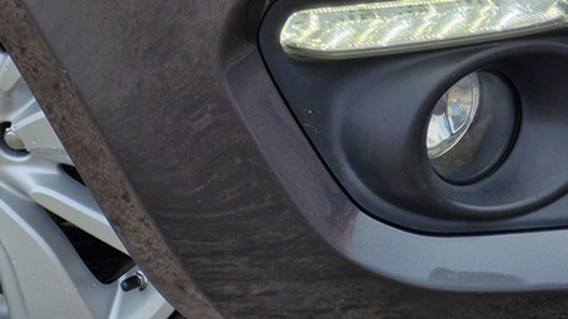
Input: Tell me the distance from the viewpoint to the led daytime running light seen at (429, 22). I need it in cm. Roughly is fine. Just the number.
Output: 114
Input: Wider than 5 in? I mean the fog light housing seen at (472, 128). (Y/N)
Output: N
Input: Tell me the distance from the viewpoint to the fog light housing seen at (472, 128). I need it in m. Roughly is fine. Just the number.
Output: 1.20
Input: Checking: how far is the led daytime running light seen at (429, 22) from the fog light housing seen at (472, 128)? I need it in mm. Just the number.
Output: 106
